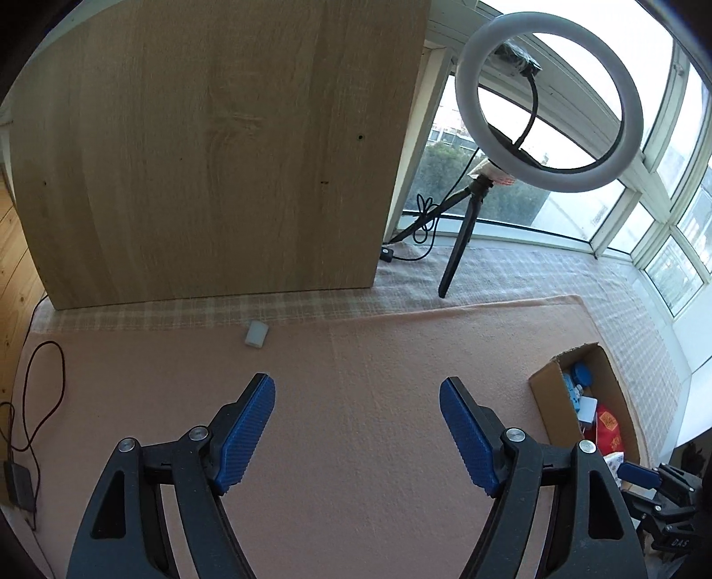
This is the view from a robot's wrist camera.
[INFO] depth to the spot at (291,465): 0.231 m
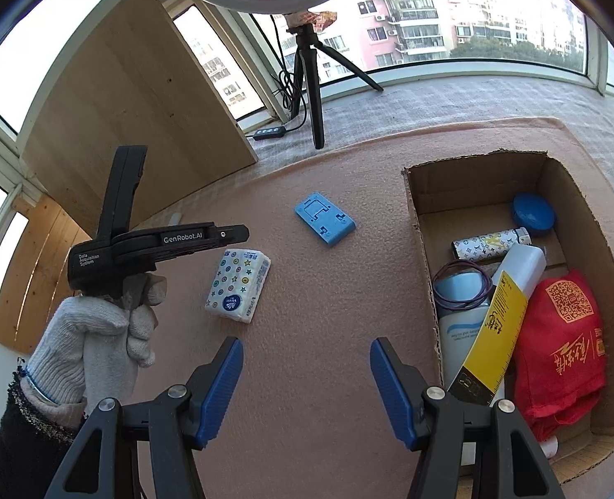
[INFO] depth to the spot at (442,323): 0.163 m
